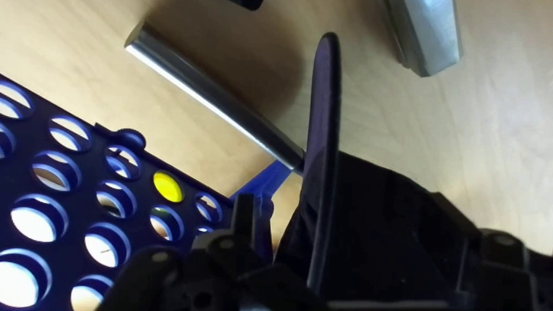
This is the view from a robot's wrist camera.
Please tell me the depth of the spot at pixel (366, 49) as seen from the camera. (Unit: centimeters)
roughly 29.4 centimeters

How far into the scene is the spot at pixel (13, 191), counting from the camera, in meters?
roughly 0.186 meters

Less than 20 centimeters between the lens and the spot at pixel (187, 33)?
no

